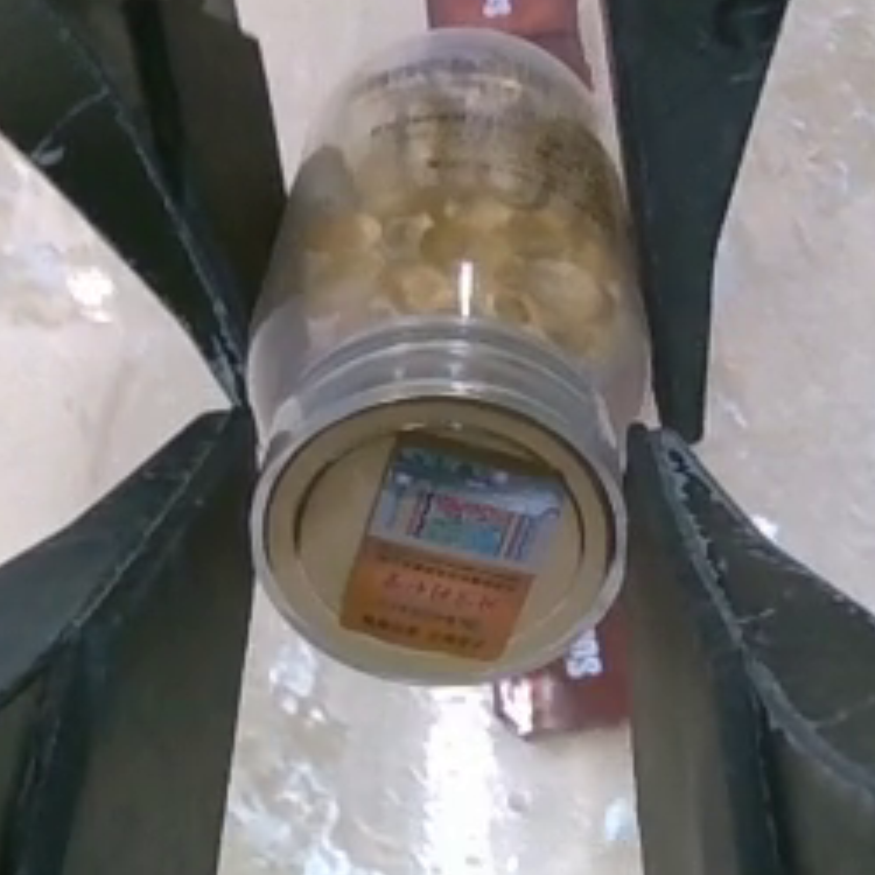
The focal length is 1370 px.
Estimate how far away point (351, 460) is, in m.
0.137
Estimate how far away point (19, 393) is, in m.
0.356
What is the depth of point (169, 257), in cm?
16.8
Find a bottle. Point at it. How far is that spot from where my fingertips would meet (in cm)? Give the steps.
Where the fingertips would meet: pixel (440, 461), depth ≈ 14.8 cm
Bottle: pixel (449, 337), depth ≈ 14.3 cm
Ahead = object depth - fingertip depth = 14.3 - 14.8 = -0.5 cm
Right of the fingertips ≈ 0.1 cm
Down from the fingertips ≈ -1.4 cm
Straight-line distance = sqrt(ahead^2 + right^2 + down^2) = sqrt((-0.5)^2 + 0.1^2 + (-1.4)^2) = 1.5 cm
